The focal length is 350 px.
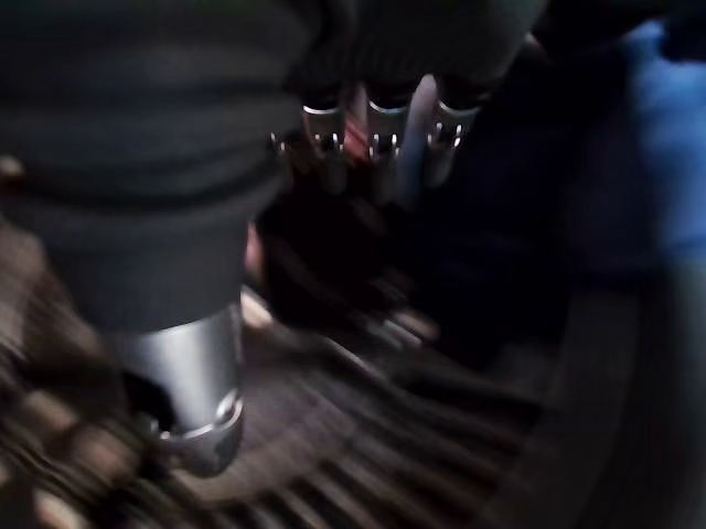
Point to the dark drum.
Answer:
(441, 441)

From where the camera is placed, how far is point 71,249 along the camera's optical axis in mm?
55

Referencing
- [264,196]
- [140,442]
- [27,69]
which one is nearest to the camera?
[27,69]

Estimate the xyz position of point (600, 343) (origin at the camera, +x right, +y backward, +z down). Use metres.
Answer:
(0.103, -0.137, 0.024)

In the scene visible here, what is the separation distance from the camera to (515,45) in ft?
0.215

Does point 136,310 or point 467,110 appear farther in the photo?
point 467,110

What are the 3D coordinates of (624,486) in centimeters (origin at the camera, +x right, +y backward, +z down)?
(9.5, -11.3, 6.7)

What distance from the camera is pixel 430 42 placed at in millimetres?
61

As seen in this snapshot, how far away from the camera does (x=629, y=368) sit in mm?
127

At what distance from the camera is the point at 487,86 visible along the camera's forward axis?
92mm

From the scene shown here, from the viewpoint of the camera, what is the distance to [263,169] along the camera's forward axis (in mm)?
60

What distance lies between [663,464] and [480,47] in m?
0.135

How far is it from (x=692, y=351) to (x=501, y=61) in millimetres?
120

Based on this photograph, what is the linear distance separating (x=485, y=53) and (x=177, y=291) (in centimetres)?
7.2

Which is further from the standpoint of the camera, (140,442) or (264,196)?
(140,442)

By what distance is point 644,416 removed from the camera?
118 millimetres

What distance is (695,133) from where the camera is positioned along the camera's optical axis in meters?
0.131
